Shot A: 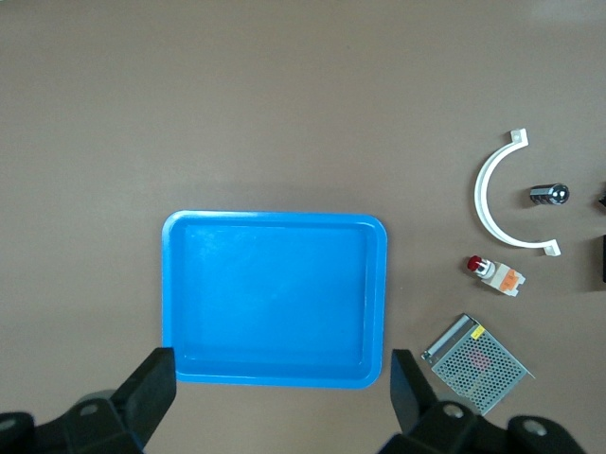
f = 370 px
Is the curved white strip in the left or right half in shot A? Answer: Right.
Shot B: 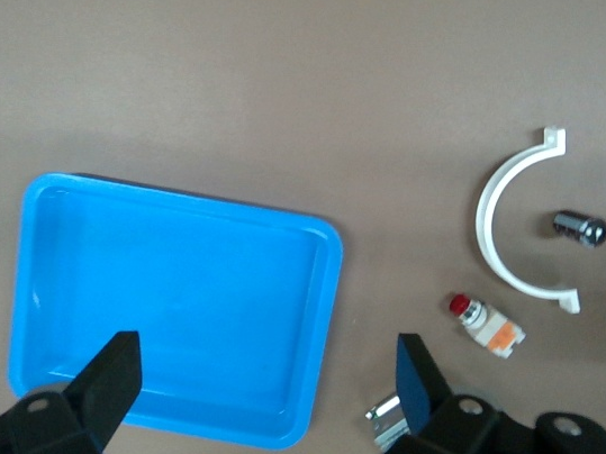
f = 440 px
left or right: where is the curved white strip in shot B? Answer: Right.
